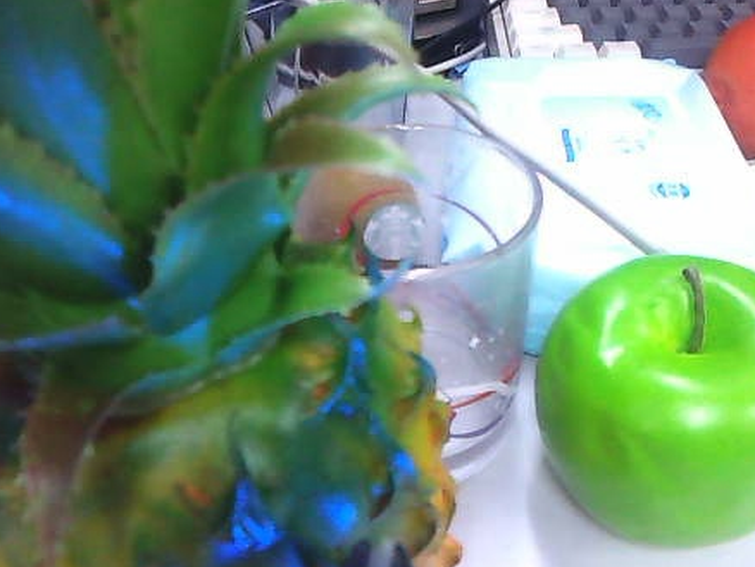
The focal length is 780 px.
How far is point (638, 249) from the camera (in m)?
0.272
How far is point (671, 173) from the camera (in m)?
0.314
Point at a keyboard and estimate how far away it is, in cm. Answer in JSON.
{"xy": [631, 0], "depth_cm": 46.1}
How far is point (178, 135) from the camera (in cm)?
10.0
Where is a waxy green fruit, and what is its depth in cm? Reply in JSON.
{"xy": [680, 447], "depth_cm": 19.0}
